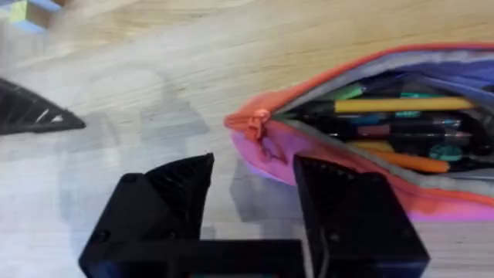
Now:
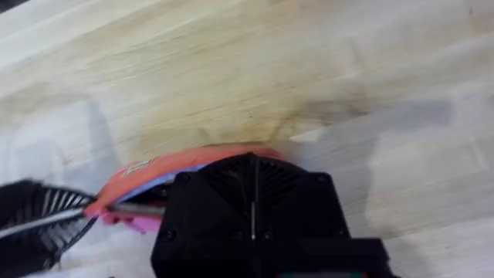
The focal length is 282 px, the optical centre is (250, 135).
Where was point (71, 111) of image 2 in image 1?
[196, 30]
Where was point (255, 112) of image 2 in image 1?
hidden
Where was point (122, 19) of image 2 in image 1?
out of view
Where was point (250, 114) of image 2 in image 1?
hidden
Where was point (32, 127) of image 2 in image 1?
[146, 46]
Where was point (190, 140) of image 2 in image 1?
hidden
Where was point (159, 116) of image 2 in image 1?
[312, 43]
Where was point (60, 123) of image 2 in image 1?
[180, 43]
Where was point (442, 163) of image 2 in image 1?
out of view
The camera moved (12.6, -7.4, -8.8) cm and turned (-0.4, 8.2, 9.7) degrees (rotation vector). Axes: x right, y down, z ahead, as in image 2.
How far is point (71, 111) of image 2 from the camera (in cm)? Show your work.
Match in image 1: (196, 30)
Lens distortion: small
Without the rotation = (196, 30) rotated by (0.4, -8.2, -9.7) degrees = (134, 38)
Shift in y = 38 - 111 = -73 px
Pixels from centre = 38 - 135 = -97 px
Depth = (focal length * move down - pixels from centre * move ahead) / shift = (282 * (-7.4) - (-97) * (-8.8)) / (-73) = (-2086.8 - 853.6) / (-73) = -2940.4 / (-73) = 40.3 cm
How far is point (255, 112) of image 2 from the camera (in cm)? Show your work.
Match in image 1: hidden, so can't triangulate
Estimated depth ≈ 34.9 cm
